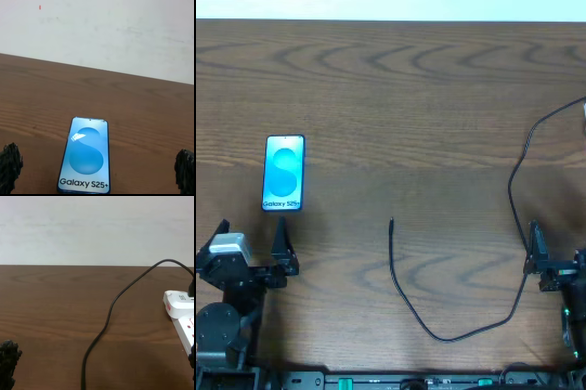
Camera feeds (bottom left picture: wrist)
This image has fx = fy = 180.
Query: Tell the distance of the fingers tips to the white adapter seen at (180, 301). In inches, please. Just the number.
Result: 10.9
